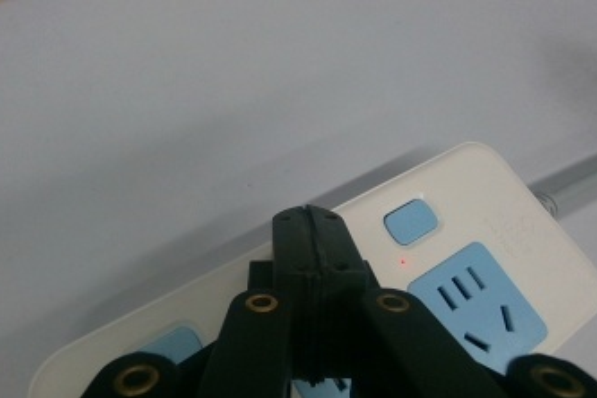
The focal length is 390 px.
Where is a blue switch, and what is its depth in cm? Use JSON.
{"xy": [413, 219], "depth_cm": 12.4}
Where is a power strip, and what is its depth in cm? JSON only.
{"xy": [459, 239], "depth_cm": 12.4}
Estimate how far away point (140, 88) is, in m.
0.165
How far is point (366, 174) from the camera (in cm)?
16.6
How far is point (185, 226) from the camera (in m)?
0.144
